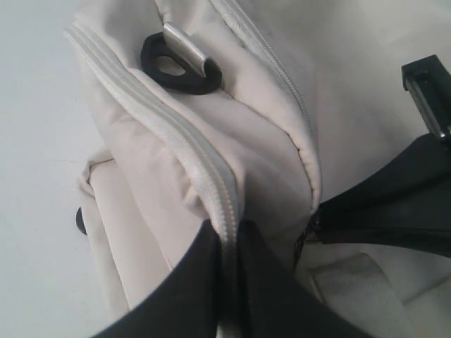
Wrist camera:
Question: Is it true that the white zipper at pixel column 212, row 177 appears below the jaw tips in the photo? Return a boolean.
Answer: false

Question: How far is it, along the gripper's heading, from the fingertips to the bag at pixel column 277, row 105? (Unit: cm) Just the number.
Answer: 4.4

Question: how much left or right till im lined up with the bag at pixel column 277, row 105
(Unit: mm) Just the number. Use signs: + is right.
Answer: 21

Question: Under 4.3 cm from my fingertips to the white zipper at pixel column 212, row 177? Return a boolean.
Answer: true

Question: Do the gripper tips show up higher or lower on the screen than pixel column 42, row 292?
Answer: higher

